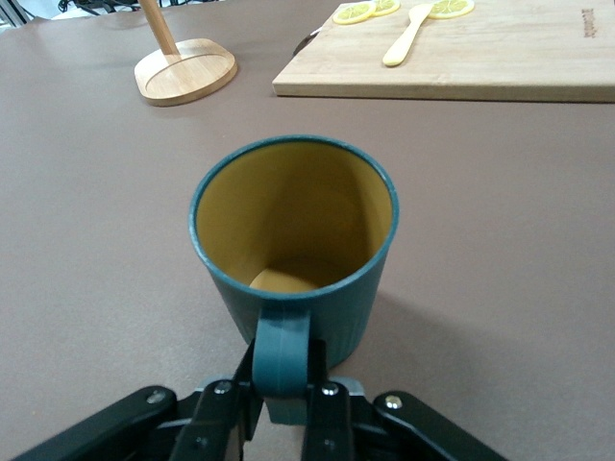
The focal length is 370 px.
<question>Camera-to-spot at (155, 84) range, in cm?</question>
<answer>50.8</answer>
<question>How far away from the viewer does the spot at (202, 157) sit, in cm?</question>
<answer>37.8</answer>
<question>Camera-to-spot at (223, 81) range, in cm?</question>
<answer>48.2</answer>
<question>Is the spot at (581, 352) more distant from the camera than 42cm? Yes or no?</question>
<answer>No.</answer>
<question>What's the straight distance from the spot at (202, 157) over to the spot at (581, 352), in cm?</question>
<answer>34.2</answer>
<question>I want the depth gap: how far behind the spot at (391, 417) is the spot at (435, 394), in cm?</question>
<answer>8.1</answer>
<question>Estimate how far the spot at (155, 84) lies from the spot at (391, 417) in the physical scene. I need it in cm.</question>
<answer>53.3</answer>
